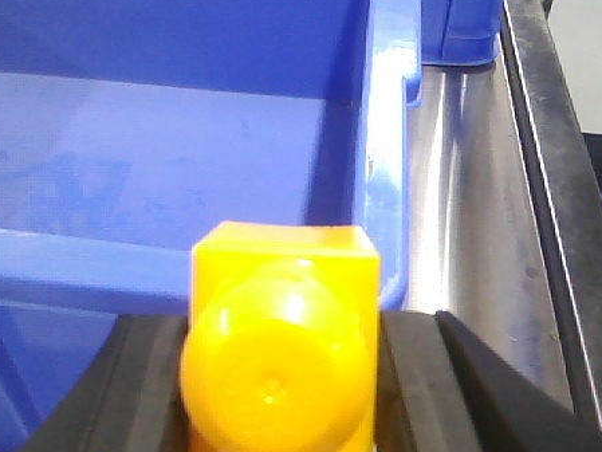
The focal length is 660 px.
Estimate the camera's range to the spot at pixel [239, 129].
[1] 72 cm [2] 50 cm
2
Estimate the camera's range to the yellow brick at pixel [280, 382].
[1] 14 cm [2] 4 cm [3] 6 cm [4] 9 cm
4
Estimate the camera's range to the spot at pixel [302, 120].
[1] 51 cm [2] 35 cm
1
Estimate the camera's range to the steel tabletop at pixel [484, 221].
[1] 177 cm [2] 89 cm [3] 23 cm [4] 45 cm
4
